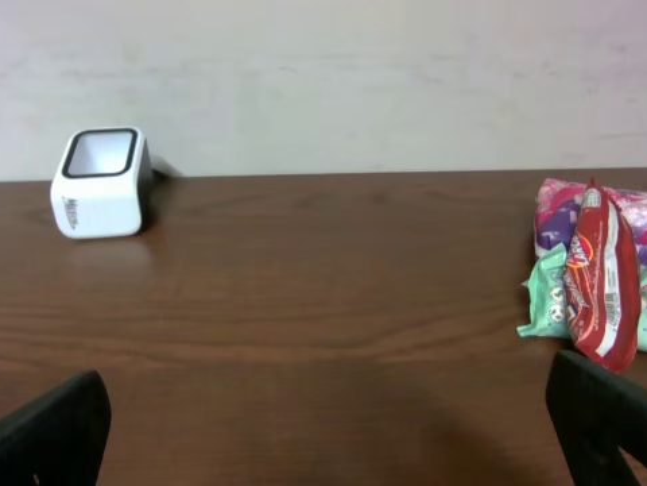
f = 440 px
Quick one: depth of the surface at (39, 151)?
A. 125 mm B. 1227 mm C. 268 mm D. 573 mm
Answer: D.
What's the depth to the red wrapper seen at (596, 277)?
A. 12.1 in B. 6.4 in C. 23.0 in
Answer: A.
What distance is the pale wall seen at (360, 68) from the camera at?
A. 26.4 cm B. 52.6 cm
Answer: B.
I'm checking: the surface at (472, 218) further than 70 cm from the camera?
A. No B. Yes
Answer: A.
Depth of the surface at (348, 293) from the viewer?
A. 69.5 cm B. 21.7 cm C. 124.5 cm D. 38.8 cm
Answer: D.
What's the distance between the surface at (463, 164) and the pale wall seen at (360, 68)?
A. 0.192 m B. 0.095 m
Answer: A.
